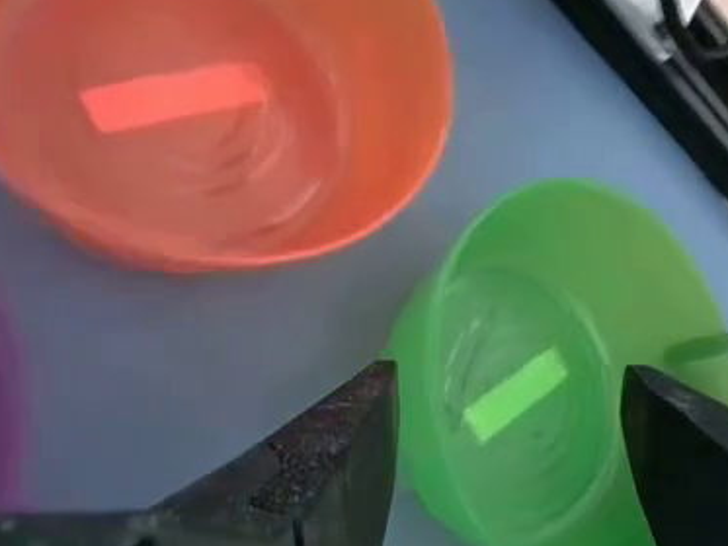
> Getting the top bowl at pixel (186, 75) to the green bowl at pixel (565, 297) means moving it which way on screen, right or left?
right
> If someone slid the top bowl at pixel (186, 75) over to the green bowl at pixel (565, 297), would it travel up or down in the frame?
down
